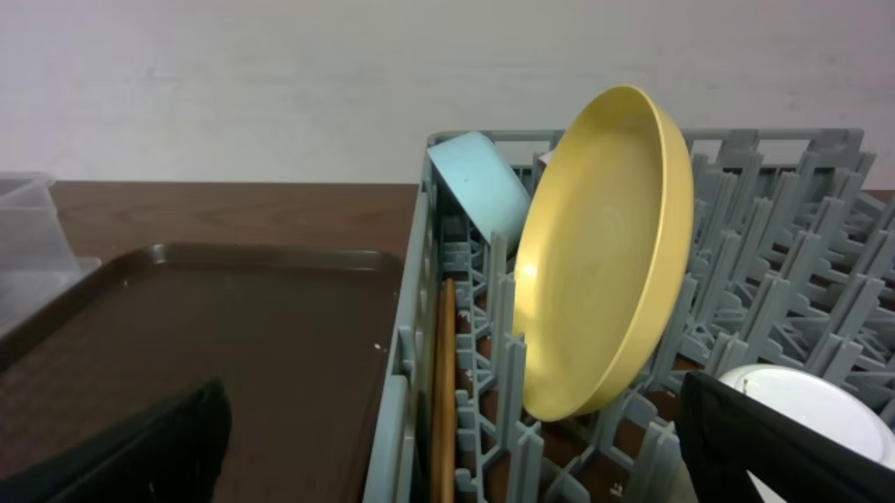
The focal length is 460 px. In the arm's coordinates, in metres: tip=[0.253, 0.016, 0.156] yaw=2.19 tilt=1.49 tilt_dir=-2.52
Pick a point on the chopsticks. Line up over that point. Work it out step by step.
Chopsticks: at (446, 377)
Spot straight below the gripper: below the picture
Offset right in the picture ≈ -0.004 m
Offset up in the picture ≈ 0.150 m
Picture right, in the arm's axes = (cos(yaw), sin(yaw)) = (cos(2.19), sin(2.19)) = (-0.580, 0.814)
Picture up, in the arm's axes = (-sin(yaw), cos(yaw)) = (-0.814, -0.580)
Move = offset right * picture right + offset up * picture up = -0.004 * (-0.580, 0.814) + 0.150 * (-0.814, -0.580) = (-0.120, -0.090) m
Goal = tip + move = (0.253, 0.016) + (-0.120, -0.090) = (0.133, -0.074) m
Distance to move = sqrt((-0.120)^2 + (-0.090)^2) = 0.150 m
Lined up already (within 0.02 m)? 0.150 >= 0.02, so no
